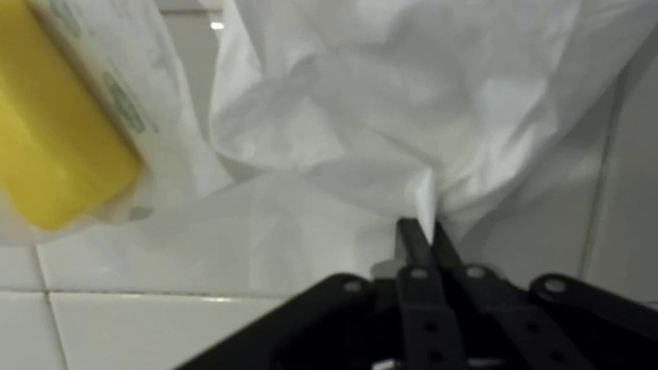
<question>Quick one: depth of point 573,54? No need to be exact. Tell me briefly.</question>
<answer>The distance between the lens and point 573,54 is 0.15 metres.</answer>
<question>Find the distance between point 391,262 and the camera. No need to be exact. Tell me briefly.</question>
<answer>Relative to the camera, point 391,262 sits at a depth of 0.18 metres.</answer>
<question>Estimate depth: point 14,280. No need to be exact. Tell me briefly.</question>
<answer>Point 14,280 lies at roughly 0.21 metres from the camera.</answer>
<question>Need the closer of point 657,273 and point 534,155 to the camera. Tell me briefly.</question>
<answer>Looking at point 657,273 and point 534,155, the camera sits closer to point 534,155.</answer>
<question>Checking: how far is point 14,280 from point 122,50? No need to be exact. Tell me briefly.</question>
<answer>Point 14,280 and point 122,50 sit about 0.12 metres from each other.</answer>
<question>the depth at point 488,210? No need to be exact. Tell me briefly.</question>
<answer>The estimated depth of point 488,210 from the camera is 0.17 metres.</answer>
